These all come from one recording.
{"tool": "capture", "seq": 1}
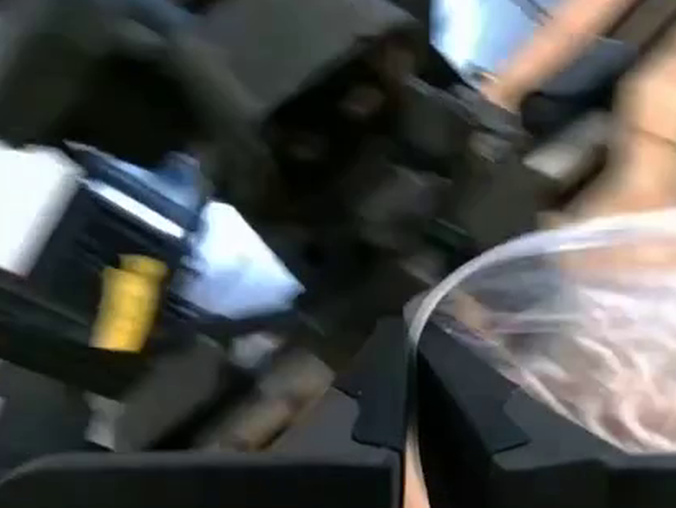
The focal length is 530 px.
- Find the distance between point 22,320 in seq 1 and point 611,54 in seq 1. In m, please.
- about 0.488 meters
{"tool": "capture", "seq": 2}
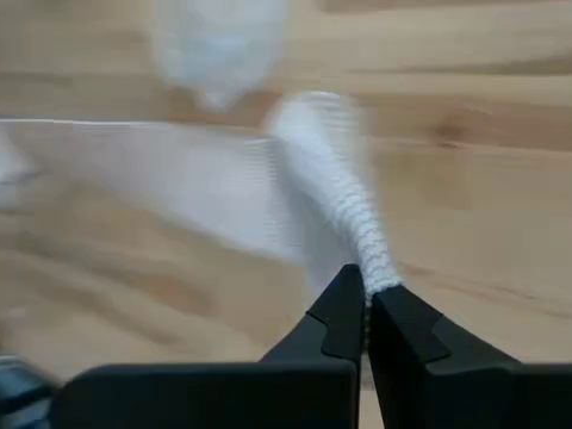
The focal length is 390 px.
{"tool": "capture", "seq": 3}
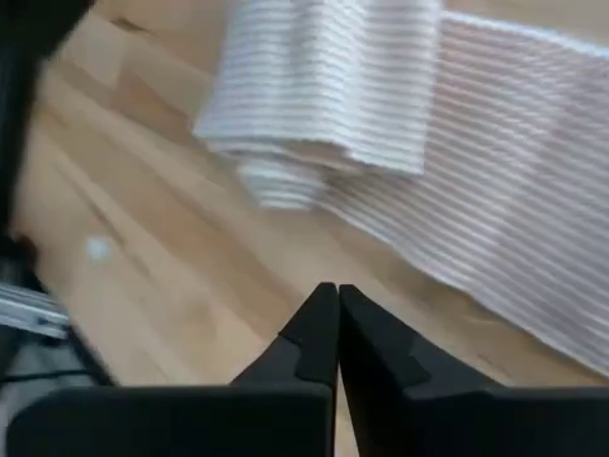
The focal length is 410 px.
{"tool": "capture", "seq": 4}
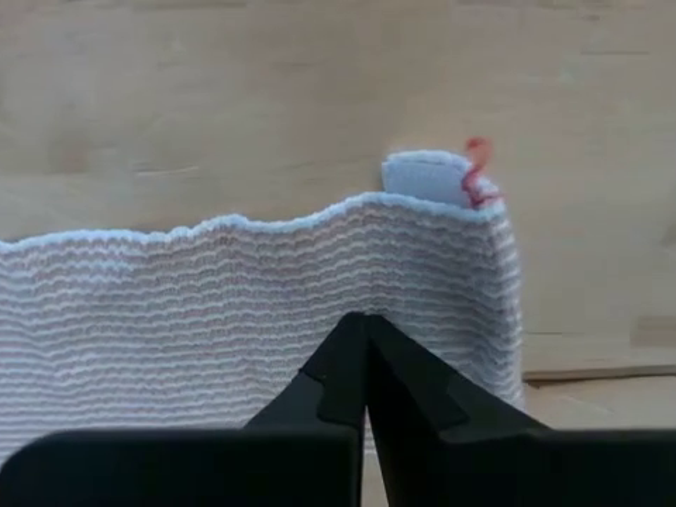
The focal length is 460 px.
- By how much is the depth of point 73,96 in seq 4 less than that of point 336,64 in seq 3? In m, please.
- 0.037 meters
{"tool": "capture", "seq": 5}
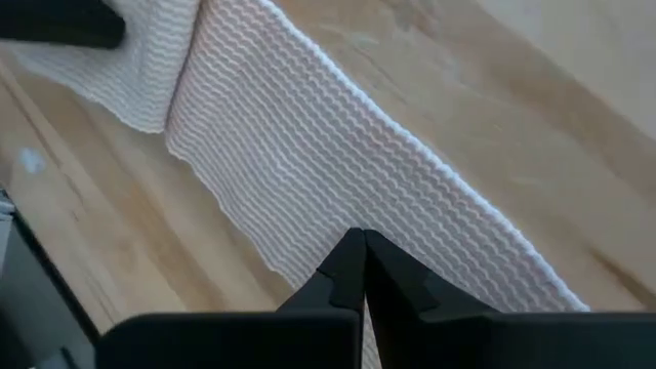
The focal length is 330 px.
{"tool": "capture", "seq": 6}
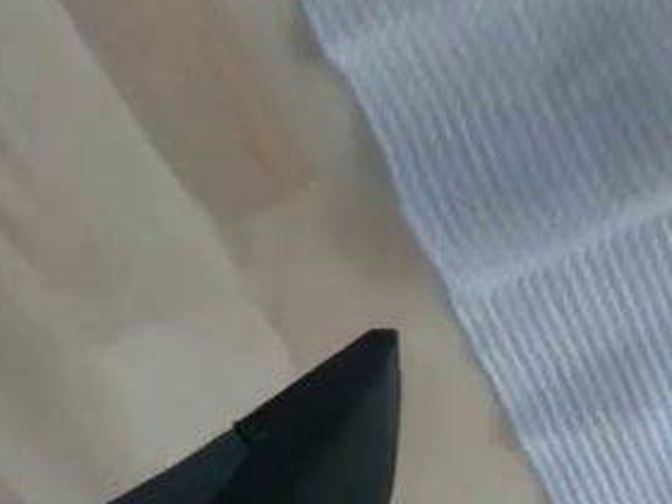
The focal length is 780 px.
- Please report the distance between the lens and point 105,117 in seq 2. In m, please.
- about 0.421 meters
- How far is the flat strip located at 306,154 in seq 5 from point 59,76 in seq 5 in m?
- about 0.123 meters
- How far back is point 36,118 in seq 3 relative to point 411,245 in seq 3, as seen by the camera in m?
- about 0.156 meters
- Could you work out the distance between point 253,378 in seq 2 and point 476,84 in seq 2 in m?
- about 0.255 meters
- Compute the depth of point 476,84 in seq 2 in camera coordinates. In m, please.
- about 0.234 meters
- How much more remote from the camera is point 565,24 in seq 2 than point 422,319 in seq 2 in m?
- about 0.137 meters
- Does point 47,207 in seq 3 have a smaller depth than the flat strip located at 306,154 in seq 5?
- no
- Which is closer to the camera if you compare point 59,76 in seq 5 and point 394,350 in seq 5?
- point 394,350 in seq 5
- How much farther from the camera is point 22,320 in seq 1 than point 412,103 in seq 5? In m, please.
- 0.371 meters
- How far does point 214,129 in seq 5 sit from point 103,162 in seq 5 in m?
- about 0.093 meters
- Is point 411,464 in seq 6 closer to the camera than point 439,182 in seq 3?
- no
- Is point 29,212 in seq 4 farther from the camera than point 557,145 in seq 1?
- no
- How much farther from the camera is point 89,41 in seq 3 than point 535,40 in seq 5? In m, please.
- 0.169 meters
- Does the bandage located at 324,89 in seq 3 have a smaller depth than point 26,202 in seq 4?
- no
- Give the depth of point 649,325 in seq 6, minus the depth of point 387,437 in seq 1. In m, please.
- 0.110 meters
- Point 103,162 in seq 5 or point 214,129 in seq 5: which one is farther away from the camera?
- point 103,162 in seq 5
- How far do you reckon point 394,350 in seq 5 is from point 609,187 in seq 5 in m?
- about 0.064 meters
